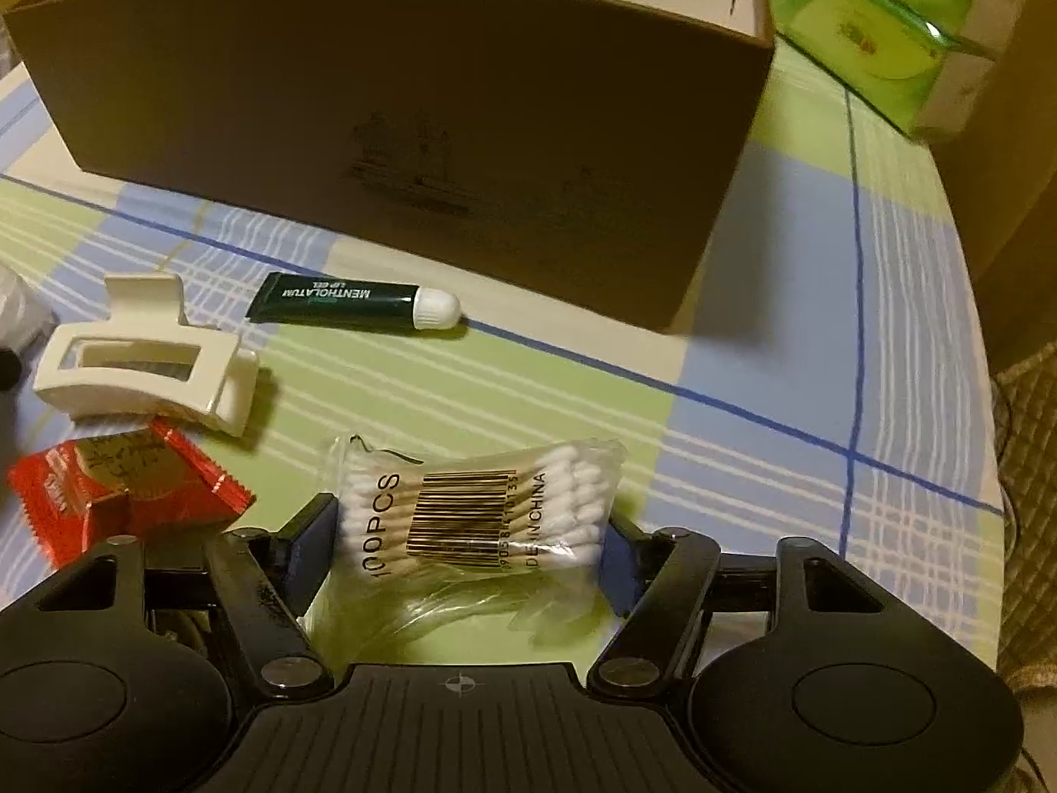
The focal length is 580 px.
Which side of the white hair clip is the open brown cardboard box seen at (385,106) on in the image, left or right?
right
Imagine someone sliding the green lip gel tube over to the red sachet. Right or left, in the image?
left
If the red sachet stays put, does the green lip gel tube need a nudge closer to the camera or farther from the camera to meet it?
closer
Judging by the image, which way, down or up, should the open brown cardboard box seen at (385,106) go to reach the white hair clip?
down
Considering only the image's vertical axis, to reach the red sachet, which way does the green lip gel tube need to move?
down
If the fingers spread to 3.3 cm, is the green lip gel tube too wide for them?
no
